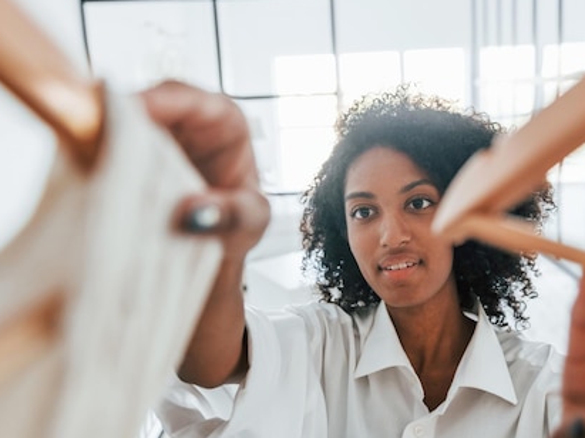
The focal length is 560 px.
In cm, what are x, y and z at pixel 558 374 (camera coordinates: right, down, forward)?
(29, 17, 58)

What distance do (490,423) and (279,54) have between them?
3.23m

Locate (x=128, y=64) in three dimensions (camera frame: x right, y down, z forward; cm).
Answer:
(-60, -57, 212)

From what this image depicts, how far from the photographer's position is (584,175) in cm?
160

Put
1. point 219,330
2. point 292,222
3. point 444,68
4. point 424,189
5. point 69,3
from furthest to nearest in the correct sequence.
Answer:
point 444,68, point 292,222, point 69,3, point 424,189, point 219,330

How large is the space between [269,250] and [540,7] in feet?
5.62

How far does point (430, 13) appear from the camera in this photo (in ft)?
11.7

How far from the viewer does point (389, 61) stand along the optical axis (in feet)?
11.6

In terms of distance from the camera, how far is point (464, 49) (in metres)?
3.54

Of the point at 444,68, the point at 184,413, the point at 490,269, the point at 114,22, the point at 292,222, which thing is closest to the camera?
the point at 184,413

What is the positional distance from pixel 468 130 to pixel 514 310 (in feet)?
0.95

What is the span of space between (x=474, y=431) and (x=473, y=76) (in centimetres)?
322

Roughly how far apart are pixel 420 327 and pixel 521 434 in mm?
163

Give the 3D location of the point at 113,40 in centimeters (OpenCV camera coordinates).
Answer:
(-65, -65, 209)

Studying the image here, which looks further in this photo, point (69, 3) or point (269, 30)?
point (269, 30)

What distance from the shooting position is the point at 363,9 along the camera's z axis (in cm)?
362

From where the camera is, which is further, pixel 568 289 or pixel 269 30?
pixel 269 30

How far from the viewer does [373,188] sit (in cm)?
62

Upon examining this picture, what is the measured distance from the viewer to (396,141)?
0.64 meters

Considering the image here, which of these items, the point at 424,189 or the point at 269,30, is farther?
the point at 269,30

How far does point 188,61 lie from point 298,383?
7.01 feet

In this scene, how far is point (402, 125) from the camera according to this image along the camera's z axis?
655 millimetres

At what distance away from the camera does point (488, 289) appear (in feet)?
2.47
